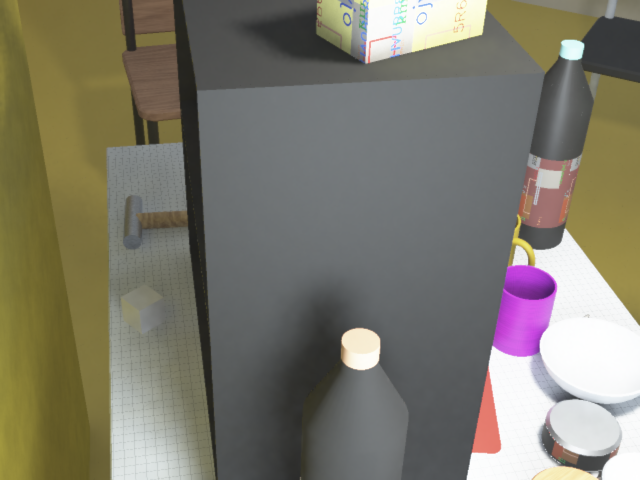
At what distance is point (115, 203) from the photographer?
4.597ft

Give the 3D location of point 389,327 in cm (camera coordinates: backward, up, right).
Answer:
(-79.3, -7.9, 6.3)

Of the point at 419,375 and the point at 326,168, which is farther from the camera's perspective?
the point at 419,375

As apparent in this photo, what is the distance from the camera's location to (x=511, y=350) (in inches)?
44.54

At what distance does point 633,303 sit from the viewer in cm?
235.9

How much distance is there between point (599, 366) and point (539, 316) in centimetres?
10.6

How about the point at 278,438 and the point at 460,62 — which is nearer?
the point at 460,62

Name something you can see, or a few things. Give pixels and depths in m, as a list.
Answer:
- can [581, 435]: 0.981 m
- block [143, 309]: 1.130 m

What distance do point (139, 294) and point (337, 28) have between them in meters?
0.576

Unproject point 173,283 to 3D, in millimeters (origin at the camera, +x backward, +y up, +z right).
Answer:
(-1238, -61, -206)

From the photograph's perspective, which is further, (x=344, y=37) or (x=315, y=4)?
(x=315, y=4)

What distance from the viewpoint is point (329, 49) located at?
0.696 metres

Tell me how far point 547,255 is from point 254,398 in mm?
660

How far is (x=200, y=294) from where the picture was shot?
47.67 inches

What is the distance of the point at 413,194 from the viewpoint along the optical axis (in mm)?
713

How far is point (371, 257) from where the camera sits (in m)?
0.743

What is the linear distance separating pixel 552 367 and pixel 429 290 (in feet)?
1.297

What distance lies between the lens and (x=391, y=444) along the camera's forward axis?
702mm
